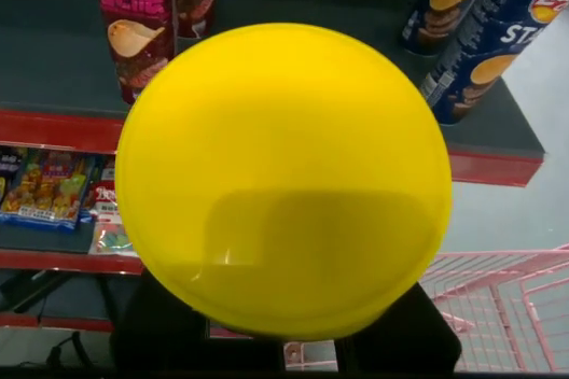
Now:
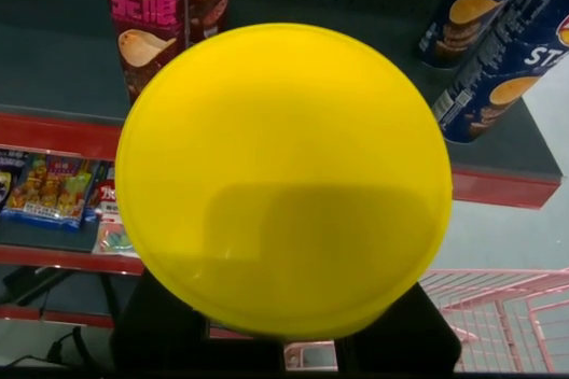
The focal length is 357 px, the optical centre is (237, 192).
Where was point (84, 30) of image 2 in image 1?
[74, 28]
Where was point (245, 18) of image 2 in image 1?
[232, 13]
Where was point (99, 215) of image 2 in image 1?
[95, 216]
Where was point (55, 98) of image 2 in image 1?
[47, 93]
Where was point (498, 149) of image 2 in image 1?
[482, 129]
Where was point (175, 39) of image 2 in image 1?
[163, 28]
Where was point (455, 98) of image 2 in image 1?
[438, 80]
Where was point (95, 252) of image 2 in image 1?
[91, 253]
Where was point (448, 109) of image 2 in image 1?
[432, 91]
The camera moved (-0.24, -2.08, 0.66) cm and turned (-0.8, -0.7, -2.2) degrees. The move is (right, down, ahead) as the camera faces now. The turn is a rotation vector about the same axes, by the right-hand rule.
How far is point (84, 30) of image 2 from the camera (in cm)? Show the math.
In image 1: (74, 28)
Lens distortion: small
Without the rotation = (74, 28) rotated by (0.8, 0.7, 2.2) degrees = (85, 17)
Disparity in y = 17 - 30 = -13 px
Pixels from centre = 17 - 192 = -175 px
Depth = (focal length · move down - pixels from centre · move ahead) / disparity = (357 · (-2.08) - (-175) · 0.66) / (-13) = (-742.56 - (-115.5)) / (-13) = -627.06 / (-13) = 48.2 cm
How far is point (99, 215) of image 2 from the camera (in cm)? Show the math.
In image 1: (95, 216)
Lens distortion: small
Without the rotation = (95, 216) rotated by (0.8, 0.7, 2.2) degrees = (99, 206)
Disparity in y = 206 - 215 = -9 px, too small to triangulate
Estimated depth ≈ 76.7 cm
